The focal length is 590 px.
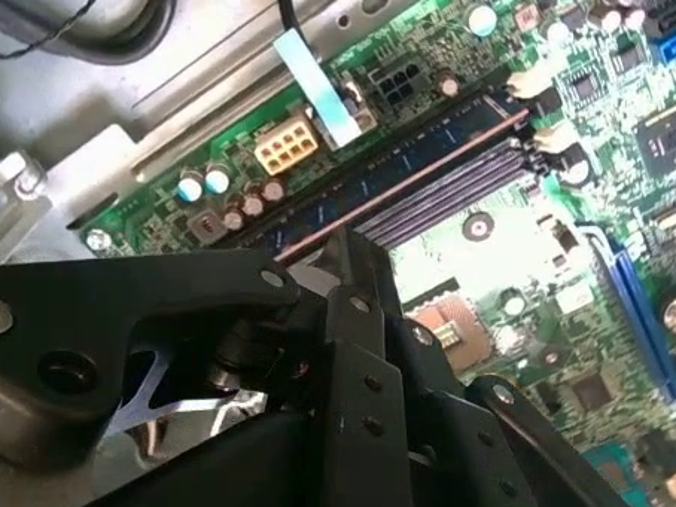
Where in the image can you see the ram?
(408, 182)

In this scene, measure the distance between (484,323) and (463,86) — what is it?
0.320ft

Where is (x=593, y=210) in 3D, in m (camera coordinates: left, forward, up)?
(-0.094, 0.218, 0.016)

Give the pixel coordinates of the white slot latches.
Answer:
(538, 78)

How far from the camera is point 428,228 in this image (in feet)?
0.69

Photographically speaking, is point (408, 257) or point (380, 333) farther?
point (408, 257)

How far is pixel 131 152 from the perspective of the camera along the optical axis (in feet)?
0.67

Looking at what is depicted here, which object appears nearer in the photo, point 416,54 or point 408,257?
point 416,54

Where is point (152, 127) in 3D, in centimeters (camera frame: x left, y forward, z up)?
(6.5, 20.7, 4.4)

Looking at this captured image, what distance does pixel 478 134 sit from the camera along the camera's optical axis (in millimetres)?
166

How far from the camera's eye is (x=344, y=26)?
7.48 inches

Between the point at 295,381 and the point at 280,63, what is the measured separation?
123 mm

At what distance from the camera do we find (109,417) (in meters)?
0.07

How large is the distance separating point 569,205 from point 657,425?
0.14m

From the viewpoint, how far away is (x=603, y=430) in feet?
0.90

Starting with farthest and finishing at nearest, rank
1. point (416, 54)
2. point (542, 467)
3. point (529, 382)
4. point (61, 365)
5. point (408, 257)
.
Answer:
point (529, 382) → point (408, 257) → point (416, 54) → point (542, 467) → point (61, 365)

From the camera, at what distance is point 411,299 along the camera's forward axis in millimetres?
232

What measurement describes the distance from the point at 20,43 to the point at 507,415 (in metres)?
0.19

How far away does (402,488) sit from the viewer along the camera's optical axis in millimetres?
71
